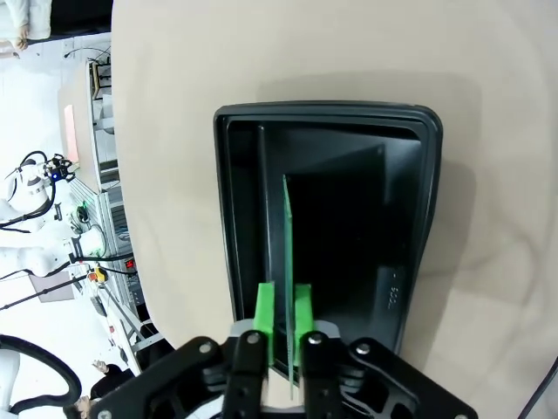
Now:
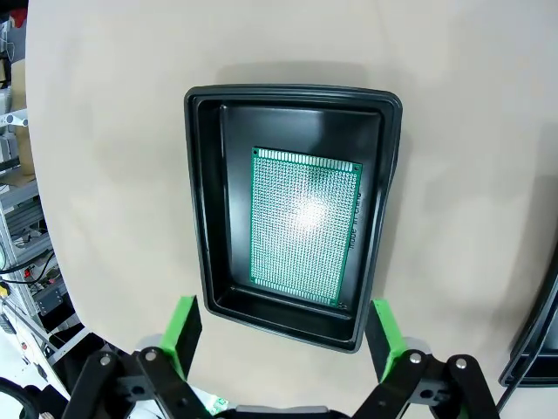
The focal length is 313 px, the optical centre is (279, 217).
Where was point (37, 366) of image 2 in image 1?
[120, 349]
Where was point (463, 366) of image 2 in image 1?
on the gripper
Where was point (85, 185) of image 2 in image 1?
[156, 194]
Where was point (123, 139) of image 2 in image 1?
[182, 154]
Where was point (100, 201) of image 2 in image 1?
[167, 211]
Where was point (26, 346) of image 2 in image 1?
[114, 329]
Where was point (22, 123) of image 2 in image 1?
hidden
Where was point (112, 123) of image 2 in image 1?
[174, 139]
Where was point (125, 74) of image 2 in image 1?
[182, 92]
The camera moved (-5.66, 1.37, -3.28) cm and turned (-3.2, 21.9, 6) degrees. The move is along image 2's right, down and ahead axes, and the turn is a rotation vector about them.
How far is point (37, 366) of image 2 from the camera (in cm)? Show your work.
Match in image 1: (120, 349)
Lens distortion: too large to triangulate
Depth ~ 131.8 cm
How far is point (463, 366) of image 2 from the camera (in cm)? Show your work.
Match in image 1: it moves with the camera, so can't triangulate
Depth ~ 8.2 cm
